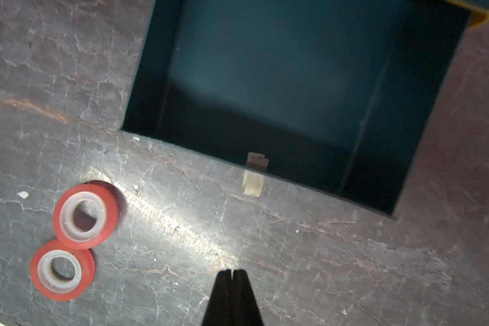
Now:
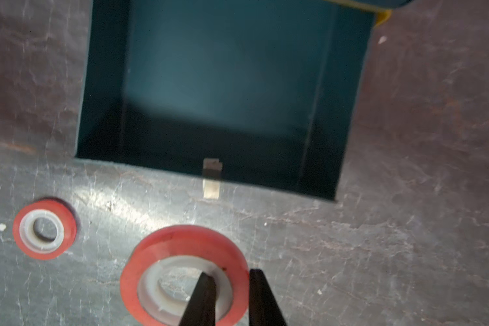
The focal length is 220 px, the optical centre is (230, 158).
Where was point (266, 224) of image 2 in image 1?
[297, 232]
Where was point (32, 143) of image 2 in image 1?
[67, 111]
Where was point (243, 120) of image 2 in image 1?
[290, 117]
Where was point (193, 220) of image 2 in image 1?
[222, 216]
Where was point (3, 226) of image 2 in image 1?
[25, 194]
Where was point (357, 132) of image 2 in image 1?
hidden
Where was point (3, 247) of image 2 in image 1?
[23, 215]
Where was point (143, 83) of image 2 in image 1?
[190, 64]
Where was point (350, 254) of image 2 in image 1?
[382, 276]
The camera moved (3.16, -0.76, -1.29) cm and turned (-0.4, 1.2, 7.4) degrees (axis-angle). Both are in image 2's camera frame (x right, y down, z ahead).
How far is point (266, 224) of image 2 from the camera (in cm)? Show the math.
Match in image 1: (297, 232)
Lens distortion: small, but non-square pixels can throw off triangulation
Estimated depth ≈ 22.5 cm
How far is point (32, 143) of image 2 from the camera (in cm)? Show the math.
Match in image 1: (67, 111)
Lens distortion: small
Without the rotation = (67, 111) rotated by (0.4, -1.2, -7.4) degrees = (55, 131)
Shift in x = 55 - 32 = 23 px
Pixels from centre = 55 - 230 = -175 px
Depth = (focal length * move right - pixels from centre * move ahead) / shift = (220 * 3.16 - (-175) * (-1.29)) / 23 = (695.2 - 225.75) / 23 = 469.45 / 23 = 20.4 cm
